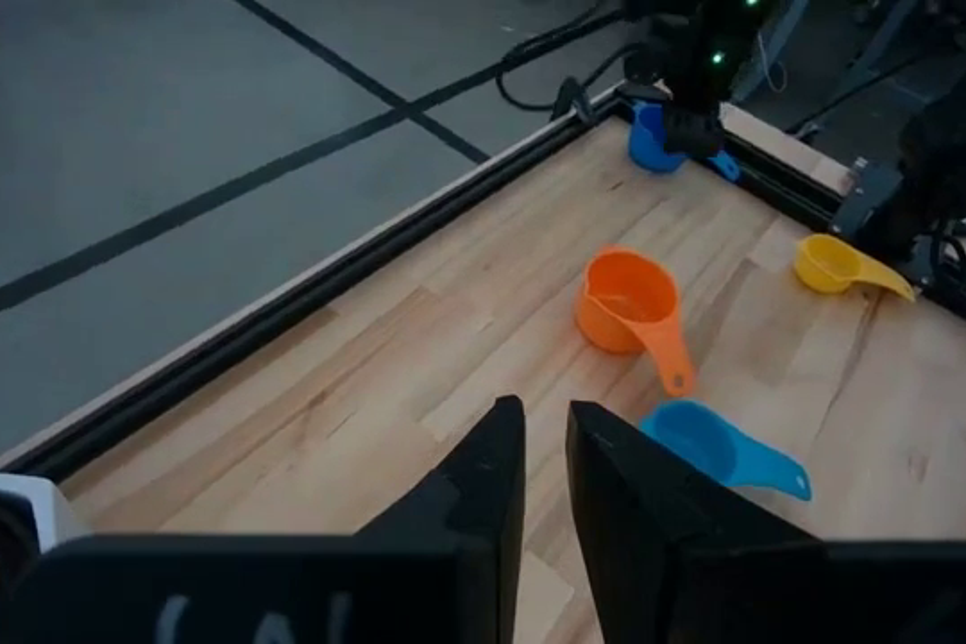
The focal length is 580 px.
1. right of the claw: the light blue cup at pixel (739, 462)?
yes
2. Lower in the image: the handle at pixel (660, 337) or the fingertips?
the fingertips
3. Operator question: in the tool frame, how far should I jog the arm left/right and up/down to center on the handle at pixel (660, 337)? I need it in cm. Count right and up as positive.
[11.9, -11.2]
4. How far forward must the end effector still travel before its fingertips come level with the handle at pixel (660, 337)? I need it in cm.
34.1
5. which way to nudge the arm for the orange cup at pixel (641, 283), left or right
right
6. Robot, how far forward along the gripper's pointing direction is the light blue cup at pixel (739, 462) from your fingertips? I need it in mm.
268
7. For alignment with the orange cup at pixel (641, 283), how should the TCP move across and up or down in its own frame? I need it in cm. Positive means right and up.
[11.6, -8.5]
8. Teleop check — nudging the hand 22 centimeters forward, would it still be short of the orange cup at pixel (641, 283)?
yes
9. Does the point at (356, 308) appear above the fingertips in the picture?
yes
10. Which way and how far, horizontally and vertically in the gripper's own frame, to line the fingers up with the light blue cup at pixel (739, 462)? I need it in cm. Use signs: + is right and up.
[16.5, -18.2]
